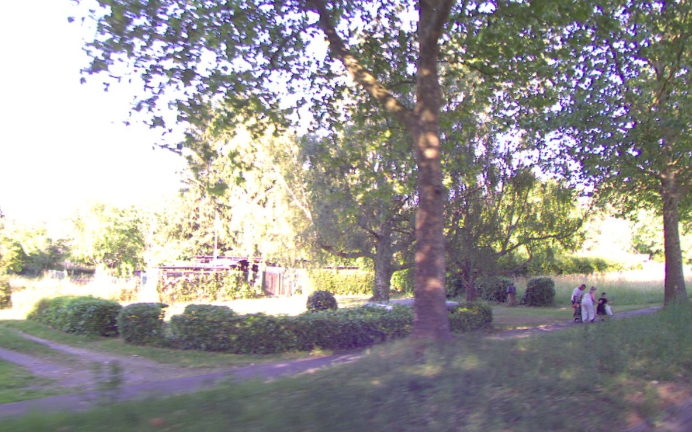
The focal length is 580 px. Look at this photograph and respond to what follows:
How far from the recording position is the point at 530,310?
29.5 metres

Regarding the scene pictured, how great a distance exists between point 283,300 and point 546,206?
14475 millimetres

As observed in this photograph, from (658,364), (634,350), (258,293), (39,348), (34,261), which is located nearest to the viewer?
(658,364)

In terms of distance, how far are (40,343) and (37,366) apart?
3.05m

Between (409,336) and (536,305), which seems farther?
(536,305)

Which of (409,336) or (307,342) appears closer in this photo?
(409,336)

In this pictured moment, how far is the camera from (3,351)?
14.7 meters

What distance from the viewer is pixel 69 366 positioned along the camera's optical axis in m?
12.7

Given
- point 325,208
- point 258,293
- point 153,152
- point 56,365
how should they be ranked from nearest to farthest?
point 153,152, point 56,365, point 325,208, point 258,293

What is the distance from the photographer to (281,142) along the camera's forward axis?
2344 cm

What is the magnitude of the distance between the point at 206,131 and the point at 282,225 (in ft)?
49.4

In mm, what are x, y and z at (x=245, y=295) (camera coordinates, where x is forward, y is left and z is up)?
(32106, 5712, -4294)

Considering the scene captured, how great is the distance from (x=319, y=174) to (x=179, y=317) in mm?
7108

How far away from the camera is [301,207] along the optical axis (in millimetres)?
26563

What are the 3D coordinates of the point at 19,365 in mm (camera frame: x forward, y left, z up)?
(12726, 7747, -3411)

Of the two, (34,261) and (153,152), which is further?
(34,261)

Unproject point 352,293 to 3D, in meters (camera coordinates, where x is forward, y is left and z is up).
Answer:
(37.57, -0.32, -4.84)

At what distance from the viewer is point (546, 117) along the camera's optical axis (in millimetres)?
18191

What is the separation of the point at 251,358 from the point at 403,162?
589 centimetres

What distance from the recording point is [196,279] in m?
29.9

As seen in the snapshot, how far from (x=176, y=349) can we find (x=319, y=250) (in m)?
8.37

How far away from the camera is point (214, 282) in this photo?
3068cm

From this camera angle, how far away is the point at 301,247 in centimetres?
2662
